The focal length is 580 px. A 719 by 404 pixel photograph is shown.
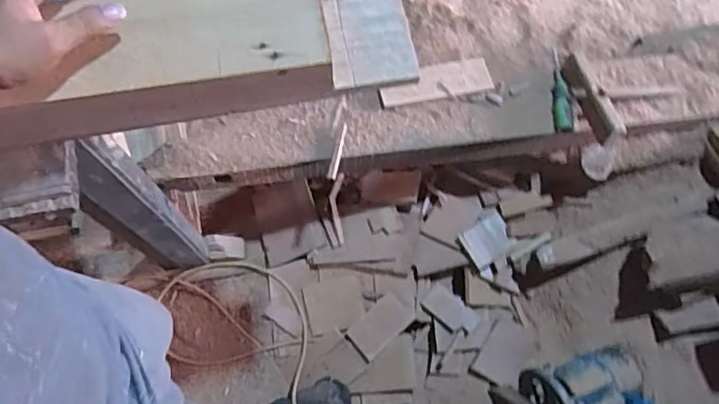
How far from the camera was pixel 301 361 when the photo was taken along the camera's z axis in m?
1.239

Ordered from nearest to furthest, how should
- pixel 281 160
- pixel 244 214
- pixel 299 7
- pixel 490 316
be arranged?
pixel 299 7 → pixel 281 160 → pixel 490 316 → pixel 244 214

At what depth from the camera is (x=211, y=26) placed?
1.684ft

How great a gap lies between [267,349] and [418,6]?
36.73 inches

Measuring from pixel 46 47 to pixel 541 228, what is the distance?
0.973 m

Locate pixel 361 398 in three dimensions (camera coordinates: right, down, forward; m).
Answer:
(0.005, 0.415, 1.217)

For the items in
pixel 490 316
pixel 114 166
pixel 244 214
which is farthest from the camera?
pixel 244 214

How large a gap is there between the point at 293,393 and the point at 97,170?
0.684m

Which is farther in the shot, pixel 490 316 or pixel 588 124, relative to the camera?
pixel 490 316

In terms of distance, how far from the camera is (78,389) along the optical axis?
0.306m

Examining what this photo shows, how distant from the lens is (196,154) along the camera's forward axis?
3.390ft

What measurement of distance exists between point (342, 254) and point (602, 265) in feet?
1.736

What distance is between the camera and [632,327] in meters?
1.156

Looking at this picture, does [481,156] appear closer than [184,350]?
Yes

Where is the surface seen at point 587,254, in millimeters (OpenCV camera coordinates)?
(439, 102, 1113)

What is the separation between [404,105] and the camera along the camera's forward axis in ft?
3.497

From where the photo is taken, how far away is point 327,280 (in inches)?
49.20

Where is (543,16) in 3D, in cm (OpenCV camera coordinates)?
(45.9, -46.3, 143.9)

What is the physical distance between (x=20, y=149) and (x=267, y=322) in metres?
0.776

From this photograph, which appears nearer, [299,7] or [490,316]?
[299,7]

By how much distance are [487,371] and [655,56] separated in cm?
70.9

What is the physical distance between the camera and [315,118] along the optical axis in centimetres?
106.7

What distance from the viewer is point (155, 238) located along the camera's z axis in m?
1.032
